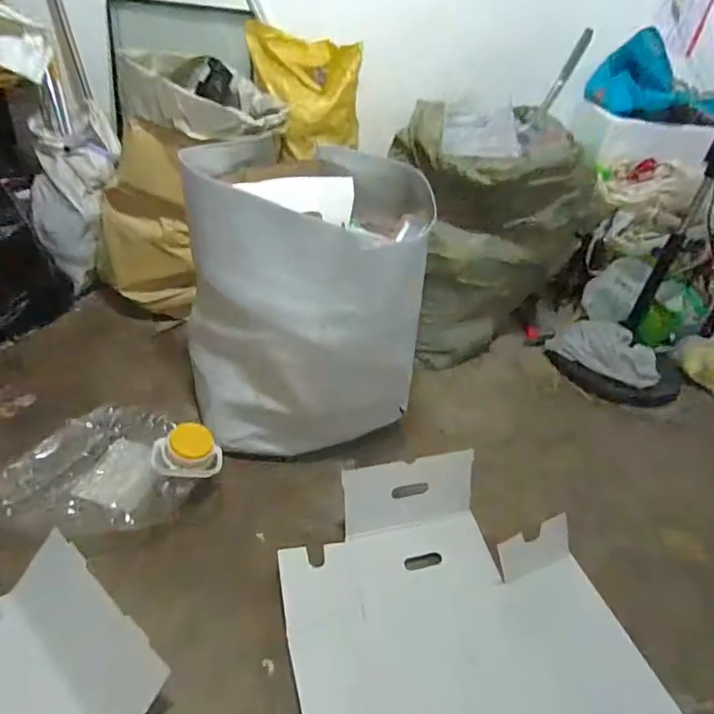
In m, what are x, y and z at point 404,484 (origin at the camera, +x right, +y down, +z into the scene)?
(0.096, 0.259, 1.010)

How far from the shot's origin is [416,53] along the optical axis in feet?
7.78

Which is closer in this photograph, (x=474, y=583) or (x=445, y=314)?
(x=474, y=583)

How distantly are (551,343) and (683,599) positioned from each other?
2.602 ft

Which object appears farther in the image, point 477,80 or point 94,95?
point 477,80

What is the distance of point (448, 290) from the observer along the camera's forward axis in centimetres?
142.2

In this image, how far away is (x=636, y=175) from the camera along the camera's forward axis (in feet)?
5.17

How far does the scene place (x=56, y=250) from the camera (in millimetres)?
1547

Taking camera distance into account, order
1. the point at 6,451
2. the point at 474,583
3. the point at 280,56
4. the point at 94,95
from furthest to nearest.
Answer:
the point at 94,95
the point at 280,56
the point at 6,451
the point at 474,583

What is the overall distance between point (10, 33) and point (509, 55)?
1.89 metres

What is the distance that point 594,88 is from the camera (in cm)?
170.6

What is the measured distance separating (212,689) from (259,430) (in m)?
0.48

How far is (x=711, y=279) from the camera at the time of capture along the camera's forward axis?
5.198ft

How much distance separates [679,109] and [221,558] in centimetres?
180.6

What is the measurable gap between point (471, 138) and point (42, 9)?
4.614 feet

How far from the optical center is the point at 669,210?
1381 mm

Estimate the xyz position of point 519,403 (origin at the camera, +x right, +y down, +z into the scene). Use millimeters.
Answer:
(499, 142, 1527)

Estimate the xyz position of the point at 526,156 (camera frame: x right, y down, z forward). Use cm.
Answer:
(42.2, -49.8, 123.6)

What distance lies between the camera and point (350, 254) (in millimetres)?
857

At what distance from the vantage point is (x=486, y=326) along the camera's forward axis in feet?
5.04

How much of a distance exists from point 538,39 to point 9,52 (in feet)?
6.41

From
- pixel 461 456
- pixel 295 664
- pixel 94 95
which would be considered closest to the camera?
pixel 295 664

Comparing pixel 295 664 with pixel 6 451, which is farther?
pixel 6 451
